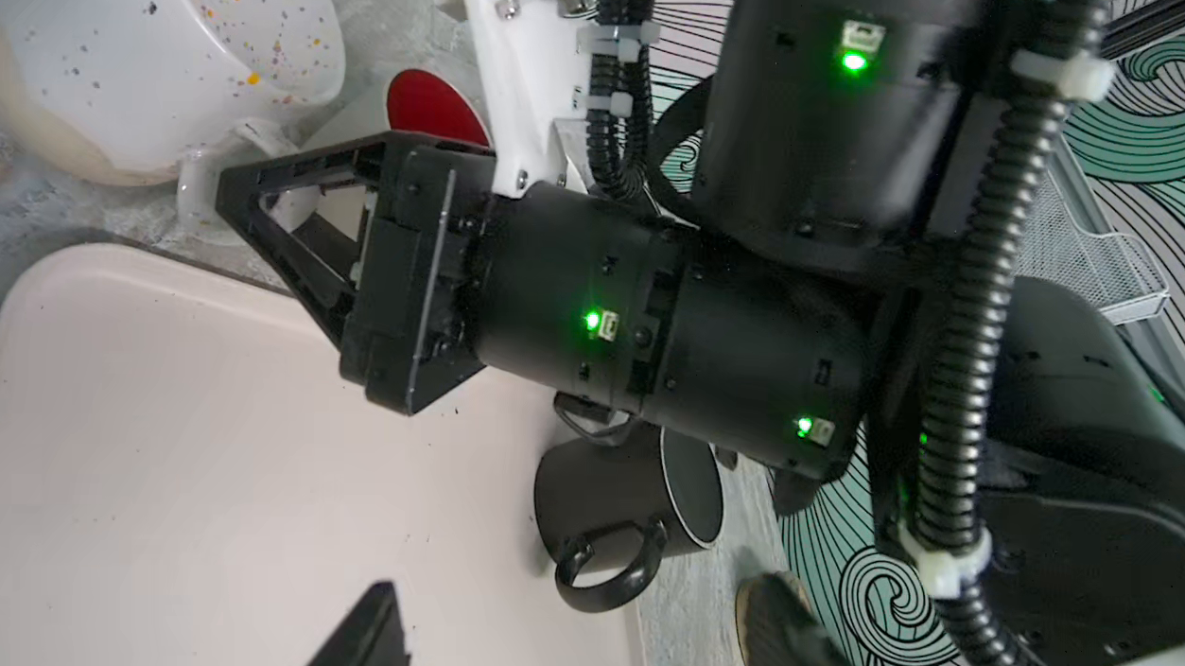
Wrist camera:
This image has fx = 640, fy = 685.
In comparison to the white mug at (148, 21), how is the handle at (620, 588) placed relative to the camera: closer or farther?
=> Farther.
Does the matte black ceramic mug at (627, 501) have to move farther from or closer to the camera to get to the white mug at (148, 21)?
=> Closer.
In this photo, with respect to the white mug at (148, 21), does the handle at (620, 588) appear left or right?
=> Right.
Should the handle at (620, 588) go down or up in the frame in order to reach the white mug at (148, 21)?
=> Up.
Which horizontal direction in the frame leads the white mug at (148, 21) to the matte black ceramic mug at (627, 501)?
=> Right.
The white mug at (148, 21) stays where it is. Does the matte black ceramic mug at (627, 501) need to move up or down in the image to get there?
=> Up.
